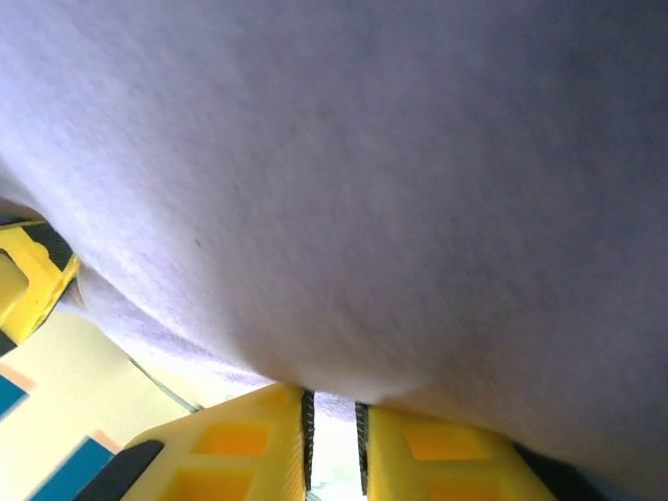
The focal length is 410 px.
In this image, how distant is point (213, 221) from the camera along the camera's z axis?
0.260ft

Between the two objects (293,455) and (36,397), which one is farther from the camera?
(36,397)

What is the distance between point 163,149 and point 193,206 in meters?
0.012

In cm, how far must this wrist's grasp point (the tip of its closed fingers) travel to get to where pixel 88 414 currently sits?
74.4

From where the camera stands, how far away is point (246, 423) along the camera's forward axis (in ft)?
0.231

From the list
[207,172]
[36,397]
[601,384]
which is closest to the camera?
[601,384]

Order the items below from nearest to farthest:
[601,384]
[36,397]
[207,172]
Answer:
[601,384]
[207,172]
[36,397]

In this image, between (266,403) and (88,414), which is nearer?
(266,403)

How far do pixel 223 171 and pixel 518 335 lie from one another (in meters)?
0.051

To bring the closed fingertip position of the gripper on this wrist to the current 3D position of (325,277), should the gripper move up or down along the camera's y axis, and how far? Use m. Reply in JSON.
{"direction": "up", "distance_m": 0.029}

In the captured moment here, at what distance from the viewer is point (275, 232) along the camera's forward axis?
70 millimetres

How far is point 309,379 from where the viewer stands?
0.084 metres

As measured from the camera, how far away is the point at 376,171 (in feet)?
0.172

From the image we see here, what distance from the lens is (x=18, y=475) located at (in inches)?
23.73

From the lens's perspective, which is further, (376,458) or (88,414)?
(88,414)

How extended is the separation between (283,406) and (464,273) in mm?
42

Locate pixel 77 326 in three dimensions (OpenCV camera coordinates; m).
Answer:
(-0.406, 0.121, 0.649)

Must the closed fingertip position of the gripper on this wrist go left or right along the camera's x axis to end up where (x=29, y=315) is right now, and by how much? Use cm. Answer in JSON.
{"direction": "left", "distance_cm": 14.4}

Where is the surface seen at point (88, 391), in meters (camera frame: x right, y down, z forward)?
(-0.401, 0.233, 0.668)

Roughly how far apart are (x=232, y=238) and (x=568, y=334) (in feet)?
0.188

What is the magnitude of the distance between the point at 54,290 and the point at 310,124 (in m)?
0.190

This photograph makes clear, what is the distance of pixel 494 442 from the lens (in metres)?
0.063

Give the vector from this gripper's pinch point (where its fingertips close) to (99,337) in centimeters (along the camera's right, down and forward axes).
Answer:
(-38.7, 11.1, 58.1)

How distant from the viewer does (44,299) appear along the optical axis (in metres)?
0.190

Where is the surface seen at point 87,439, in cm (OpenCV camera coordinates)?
(-40.5, 31.3, 67.2)

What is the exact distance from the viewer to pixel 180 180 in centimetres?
7.8
